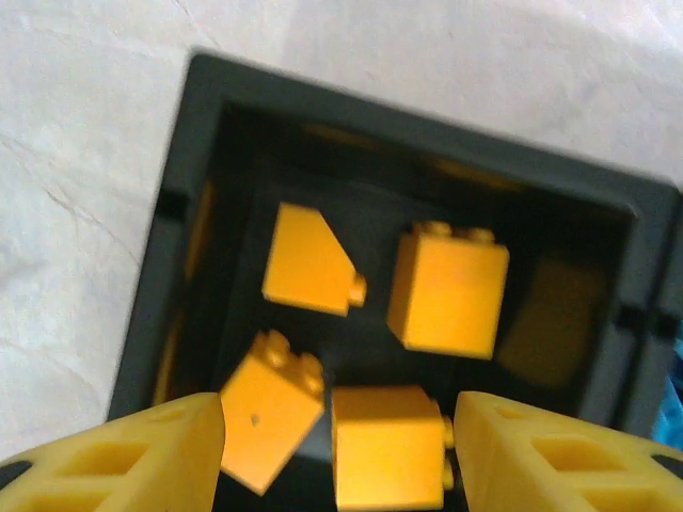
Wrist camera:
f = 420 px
* **the yellow lego brick at [312, 274] - width:** 2.9 cm
* **the yellow lego brick at [312, 274] z-depth:** 14.1 cm
* **gripper opening for the yellow-orange lego at [271, 397]:** 3.2 cm
